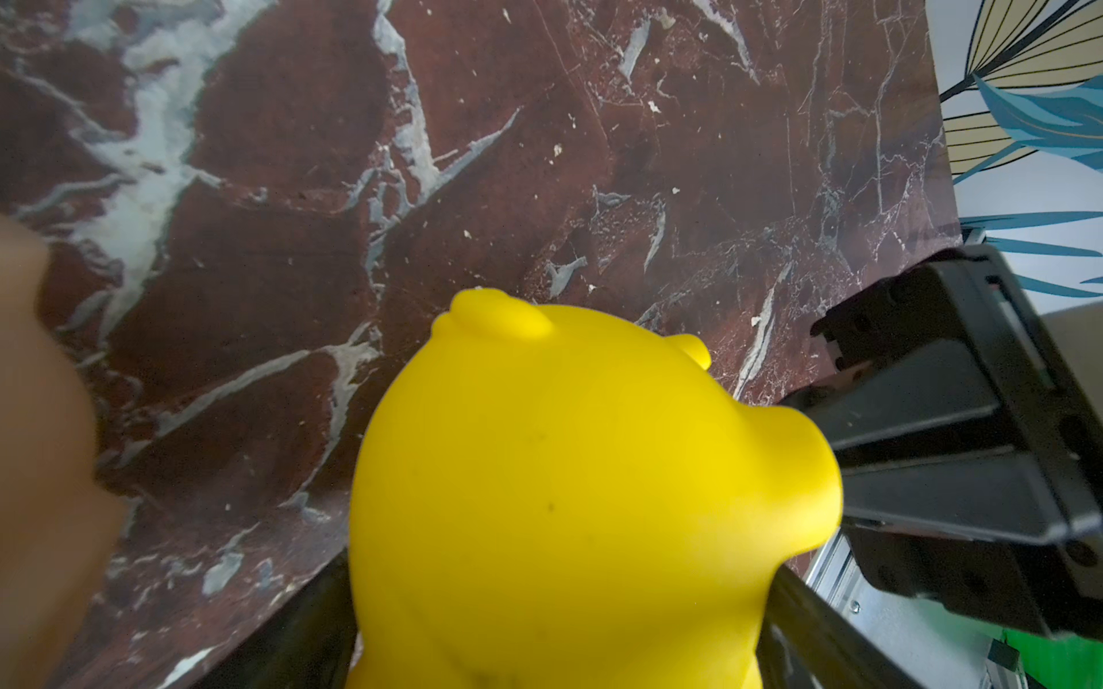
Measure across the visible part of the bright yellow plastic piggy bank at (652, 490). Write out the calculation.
Actual size ≈ 9.8 cm
Edges: (352, 488), (841, 492)
Apparent size = sqrt((841 - 352)^2 + (492 - 488)^2) = 489 px
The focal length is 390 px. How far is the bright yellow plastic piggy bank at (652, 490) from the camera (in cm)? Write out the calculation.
Distance from the camera = focal length * actual size / apparent size = 390 * 9.8 / 489 = 7.8 cm
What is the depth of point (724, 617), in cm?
7.0
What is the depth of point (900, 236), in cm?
35.6
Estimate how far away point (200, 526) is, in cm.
11.9
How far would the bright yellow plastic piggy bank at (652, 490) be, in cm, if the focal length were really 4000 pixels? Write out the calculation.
Distance from the camera = focal length * actual size / apparent size = 4000 * 9.8 / 489 = 80.2 cm
